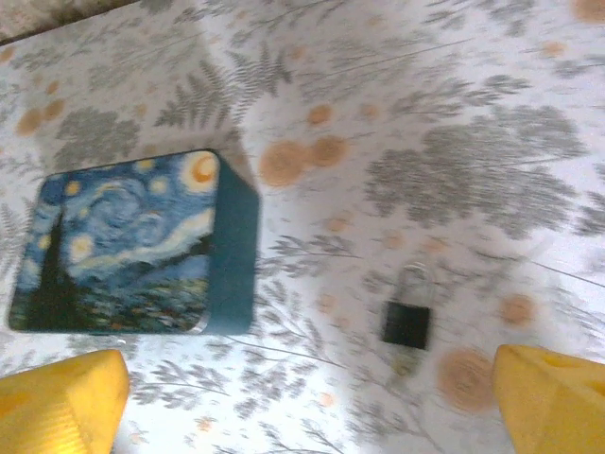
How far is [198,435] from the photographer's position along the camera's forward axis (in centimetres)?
27.9

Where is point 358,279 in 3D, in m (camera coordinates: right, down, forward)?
(0.040, 0.040, 0.279)

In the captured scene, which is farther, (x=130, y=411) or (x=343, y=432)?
(x=130, y=411)

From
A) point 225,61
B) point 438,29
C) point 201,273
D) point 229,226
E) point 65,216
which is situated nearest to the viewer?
point 201,273

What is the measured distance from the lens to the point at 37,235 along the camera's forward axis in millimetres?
291

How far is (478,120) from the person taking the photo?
0.944 feet

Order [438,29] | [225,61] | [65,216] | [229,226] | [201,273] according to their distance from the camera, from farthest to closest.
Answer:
[225,61]
[438,29]
[65,216]
[229,226]
[201,273]

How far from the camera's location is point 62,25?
0.527m

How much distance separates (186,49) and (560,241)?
41.0 cm

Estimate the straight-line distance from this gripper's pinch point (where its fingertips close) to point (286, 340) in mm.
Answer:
195

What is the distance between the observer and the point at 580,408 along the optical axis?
6.6cm

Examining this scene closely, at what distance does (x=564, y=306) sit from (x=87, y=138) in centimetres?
48.4

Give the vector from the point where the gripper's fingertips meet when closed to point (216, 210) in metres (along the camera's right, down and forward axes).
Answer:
(-0.061, -0.047, 0.155)

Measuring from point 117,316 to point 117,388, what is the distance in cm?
17.3

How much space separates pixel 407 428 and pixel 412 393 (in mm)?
22

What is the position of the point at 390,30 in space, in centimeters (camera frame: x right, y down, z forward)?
(7.9, -18.2, 34.0)

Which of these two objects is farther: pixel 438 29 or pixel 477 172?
pixel 438 29

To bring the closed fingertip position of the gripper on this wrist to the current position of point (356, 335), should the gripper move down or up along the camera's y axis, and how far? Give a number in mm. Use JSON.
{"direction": "down", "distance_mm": 43}

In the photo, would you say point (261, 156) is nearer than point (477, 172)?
No

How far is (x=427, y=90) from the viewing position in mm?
309

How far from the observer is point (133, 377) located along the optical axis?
0.311 metres

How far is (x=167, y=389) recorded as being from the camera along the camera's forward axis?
298 millimetres

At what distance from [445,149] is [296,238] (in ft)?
0.452

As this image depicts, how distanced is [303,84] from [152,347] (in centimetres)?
27.4

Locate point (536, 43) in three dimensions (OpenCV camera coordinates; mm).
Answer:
(185, -146, 292)

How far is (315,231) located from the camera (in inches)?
11.85

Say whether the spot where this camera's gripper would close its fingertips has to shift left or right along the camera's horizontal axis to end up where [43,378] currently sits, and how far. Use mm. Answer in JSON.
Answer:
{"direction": "left", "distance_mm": 56}
